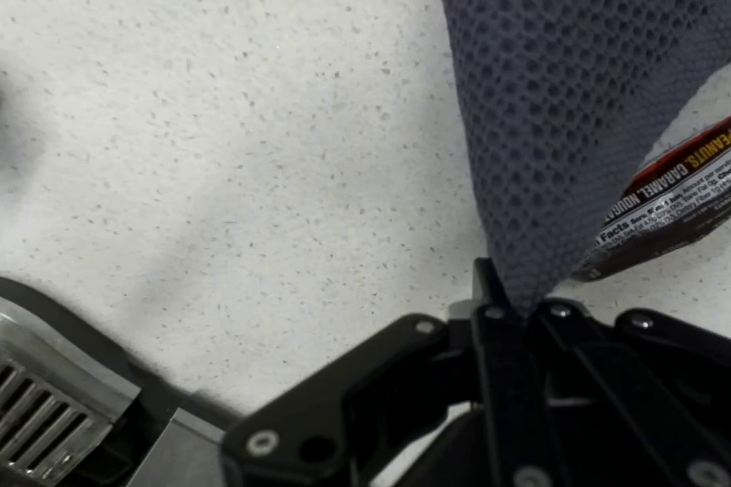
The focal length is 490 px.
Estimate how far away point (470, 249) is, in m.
0.254
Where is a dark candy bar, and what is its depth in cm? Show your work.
Location: (709, 182)
Edges: (677, 147), (728, 219)
Apparent size = √((728 − 677)² + (219 − 147)²) = 88 px
Real size ≈ 3.6 cm
Depth = focal length × real size / apparent size = 490 × 3.6 / 88 = 20.0 cm
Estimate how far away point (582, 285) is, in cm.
26.2
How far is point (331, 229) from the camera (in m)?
0.253
